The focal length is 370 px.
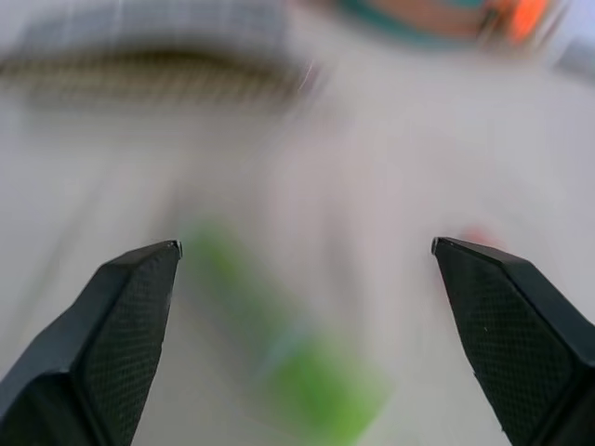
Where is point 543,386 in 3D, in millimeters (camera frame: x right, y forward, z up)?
(41, 60, -27)

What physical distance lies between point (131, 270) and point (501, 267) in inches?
2.86

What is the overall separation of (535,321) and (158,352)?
7.6cm

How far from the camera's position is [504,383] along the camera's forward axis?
69 millimetres

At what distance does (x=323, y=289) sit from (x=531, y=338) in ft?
0.361

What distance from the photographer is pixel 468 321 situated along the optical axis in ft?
0.270

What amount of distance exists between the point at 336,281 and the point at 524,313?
0.112 m

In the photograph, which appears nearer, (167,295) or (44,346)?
(44,346)

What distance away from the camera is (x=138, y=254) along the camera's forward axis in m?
0.084

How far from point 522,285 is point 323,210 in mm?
145

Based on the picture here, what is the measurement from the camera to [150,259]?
0.080 metres

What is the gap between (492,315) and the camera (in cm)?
7.3

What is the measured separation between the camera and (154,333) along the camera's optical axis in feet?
0.263

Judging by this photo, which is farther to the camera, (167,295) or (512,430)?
(167,295)

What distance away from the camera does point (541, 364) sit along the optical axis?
0.061 meters

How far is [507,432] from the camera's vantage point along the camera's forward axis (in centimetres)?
6.8

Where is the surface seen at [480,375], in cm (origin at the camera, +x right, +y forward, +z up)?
(4.0, 7.7, -3.2)

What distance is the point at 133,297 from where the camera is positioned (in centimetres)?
7.0

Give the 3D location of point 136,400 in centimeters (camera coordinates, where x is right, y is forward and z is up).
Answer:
(-3.0, 6.9, -3.4)
